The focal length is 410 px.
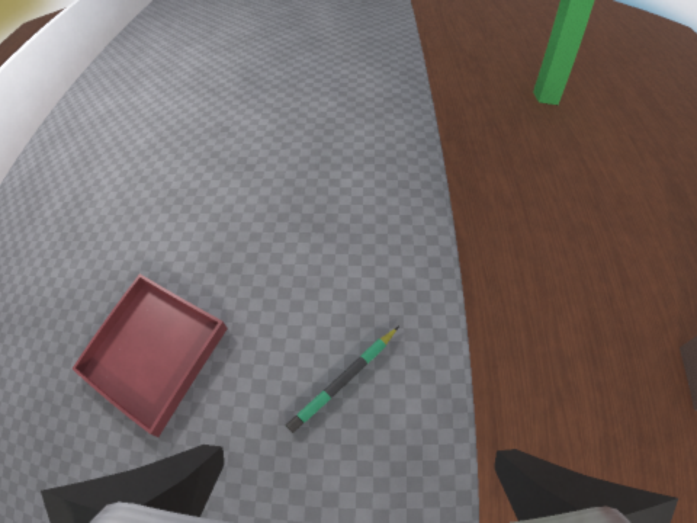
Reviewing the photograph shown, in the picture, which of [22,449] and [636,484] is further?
[636,484]

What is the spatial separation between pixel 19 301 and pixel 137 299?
196mm

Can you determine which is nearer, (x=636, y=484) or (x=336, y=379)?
(x=336, y=379)

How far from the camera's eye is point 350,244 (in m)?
0.452

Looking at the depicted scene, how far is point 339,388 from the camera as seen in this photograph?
0.355m

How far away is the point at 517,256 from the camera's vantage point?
58.14 inches

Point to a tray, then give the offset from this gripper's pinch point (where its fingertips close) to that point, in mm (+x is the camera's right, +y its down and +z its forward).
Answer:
[148, 353], offset (-208, 28, 256)

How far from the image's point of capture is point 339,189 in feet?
1.633

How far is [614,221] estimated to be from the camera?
1.571 metres

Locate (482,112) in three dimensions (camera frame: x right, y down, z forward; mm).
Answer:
(702, -782, 1978)

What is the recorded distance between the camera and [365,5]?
2.742 ft

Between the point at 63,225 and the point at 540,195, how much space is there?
1727 millimetres

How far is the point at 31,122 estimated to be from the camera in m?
0.676

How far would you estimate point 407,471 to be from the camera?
0.319 metres

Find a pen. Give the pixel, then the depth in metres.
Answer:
(339, 382), 0.356 metres

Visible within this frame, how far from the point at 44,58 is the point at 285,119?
2.150ft

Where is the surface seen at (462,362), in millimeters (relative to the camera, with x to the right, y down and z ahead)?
(109, 97, 374)

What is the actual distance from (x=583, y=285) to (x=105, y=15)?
184.2 cm
